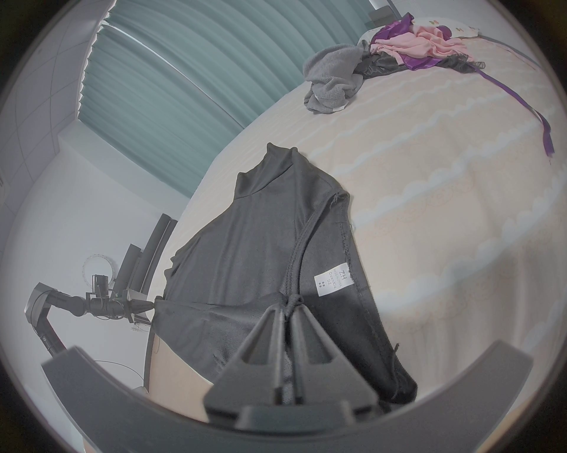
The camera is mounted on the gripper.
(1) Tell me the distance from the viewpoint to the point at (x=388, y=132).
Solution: 156 millimeters
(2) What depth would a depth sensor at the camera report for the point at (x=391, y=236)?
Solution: 110 millimeters
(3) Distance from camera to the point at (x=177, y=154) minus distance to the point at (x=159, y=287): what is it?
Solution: 1222 millimeters
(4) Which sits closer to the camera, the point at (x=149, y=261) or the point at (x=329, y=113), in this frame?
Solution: the point at (x=329, y=113)
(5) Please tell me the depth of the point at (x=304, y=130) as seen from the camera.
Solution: 311 millimeters
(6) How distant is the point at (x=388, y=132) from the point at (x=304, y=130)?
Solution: 202 millimeters
